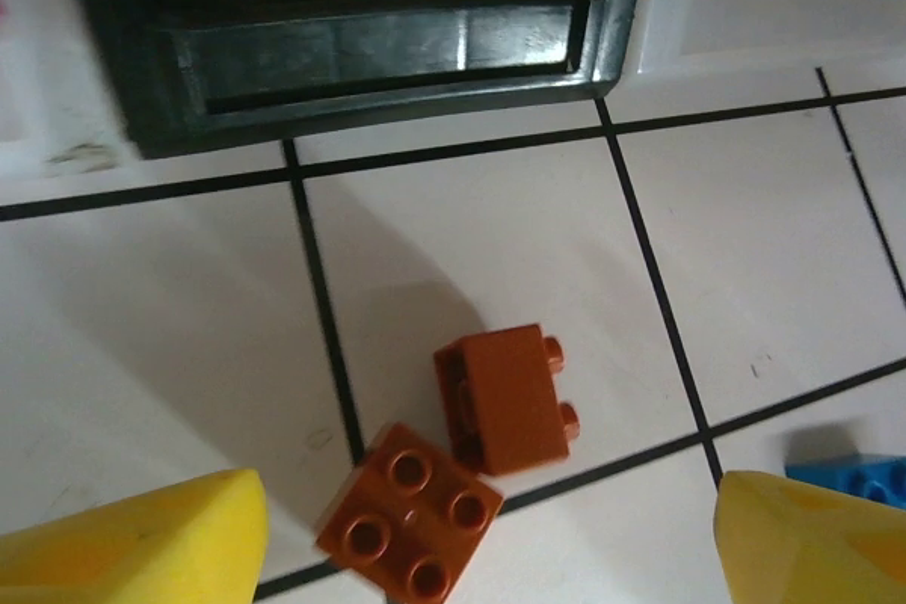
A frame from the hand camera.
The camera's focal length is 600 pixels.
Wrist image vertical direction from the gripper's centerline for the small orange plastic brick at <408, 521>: down
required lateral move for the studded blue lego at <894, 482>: right
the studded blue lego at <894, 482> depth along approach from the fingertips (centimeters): 6
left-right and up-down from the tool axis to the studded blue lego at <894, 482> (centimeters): 12 right, then 6 down
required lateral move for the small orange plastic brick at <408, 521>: left
